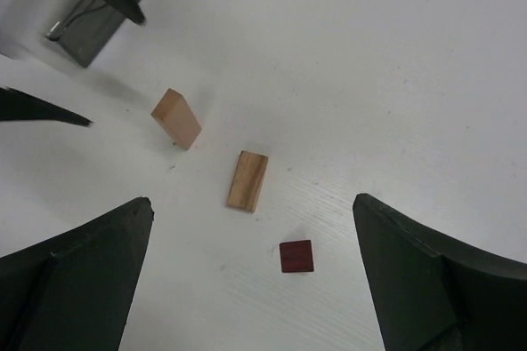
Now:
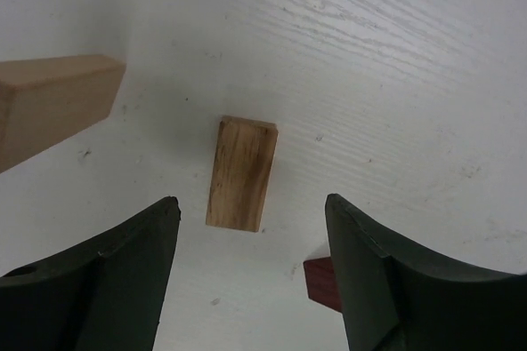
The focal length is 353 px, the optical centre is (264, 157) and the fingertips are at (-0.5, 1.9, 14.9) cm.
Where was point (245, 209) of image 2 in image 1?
[247, 196]
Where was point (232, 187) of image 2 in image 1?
[242, 184]
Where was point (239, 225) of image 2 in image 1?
[243, 205]
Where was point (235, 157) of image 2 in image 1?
[246, 167]
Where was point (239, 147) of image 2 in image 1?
[248, 162]
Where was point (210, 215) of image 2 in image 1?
[229, 197]
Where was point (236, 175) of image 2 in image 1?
[245, 177]
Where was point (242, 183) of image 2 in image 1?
[247, 181]
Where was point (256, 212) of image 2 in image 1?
[254, 199]
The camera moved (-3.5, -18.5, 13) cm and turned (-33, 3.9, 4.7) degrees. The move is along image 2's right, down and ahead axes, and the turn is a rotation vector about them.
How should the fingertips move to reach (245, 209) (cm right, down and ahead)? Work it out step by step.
In image 1: (247, 196)
Lens distortion: small
Without the rotation = (247, 196) rotated by (33, -3.9, -4.7) degrees = (213, -18)
Shift in y = -18 - 209 = -227 px
Pixels from centre = -18 - 157 = -175 px
Depth = (focal length * move down - pixels from centre * move ahead) / shift = (353 * (-18.5) - (-175) * 13) / (-227) = (-6530.5 - (-2275)) / (-227) = -4255.5 / (-227) = 18.7 cm
Right of the camera = (x - centre x) * depth / focal length = (245 - 264) * 18.7 / 353 = -1.0 cm
Down from the camera = (y - centre y) * depth / focal length = (209 - 157) * 18.7 / 353 = 2.8 cm
From the fingertips = (right, down, depth) - fingertips = (-1.0, 2.8, 18.7) - (-0.5, 1.9, 14.9) = (-0.5, 0.9, 3.8) cm
If I closed now, would that point be between the fingertips? no
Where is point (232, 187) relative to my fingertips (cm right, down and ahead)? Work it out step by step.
In image 1: (242, 184)
Lens distortion: small
Without the rotation = (242, 184) rotated by (33, -3.9, -4.7) degrees = (206, -33)
Shift in y = -33 - 187 = -220 px
Pixels from centre = -33 - 157 = -190 px
Depth = (focal length * move down - pixels from centre * move ahead) / shift = (353 * (-18.5) - (-190) * 13) / (-220) = (-6530.5 - (-2470)) / (-220) = -4060.5 / (-220) = 18.5 cm
Right of the camera = (x - centre x) * depth / focal length = (232 - 264) * 18.5 / 353 = -1.7 cm
Down from the camera = (y - centre y) * depth / focal length = (187 - 157) * 18.5 / 353 = 1.6 cm
From the fingertips = (right, down, depth) - fingertips = (-1.7, 1.6, 18.5) - (-0.5, 1.9, 14.9) = (-1.2, -0.3, 3.6) cm
If I closed now, would that point be between the fingertips? no
